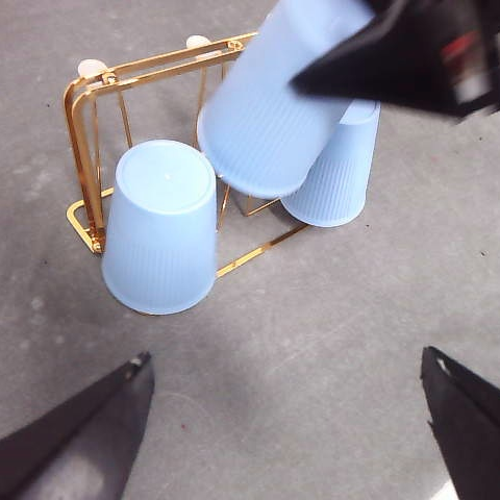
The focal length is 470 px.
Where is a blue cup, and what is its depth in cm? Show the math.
Position in the image: (159, 259)
Endpoints: (107, 227), (215, 227)
Span in pixels = 215 - 107 = 108 px
Real span ≈ 6.7 cm
Depth = focal length × real span / span in pixels = 470 × 6.7 / 108 = 29.2 cm
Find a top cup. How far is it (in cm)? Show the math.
Position in the image: (264, 132)
Endpoints: (239, 58), (339, 119)
Span in pixels = √((339 - 239)² + (119 - 58)²) = 117 px
Real span ≈ 6.6 cm
Depth = focal length × real span / span in pixels = 470 × 6.6 / 117 = 26.5 cm
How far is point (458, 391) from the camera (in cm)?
9.8
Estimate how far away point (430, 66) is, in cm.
20.4
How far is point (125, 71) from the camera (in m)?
0.282
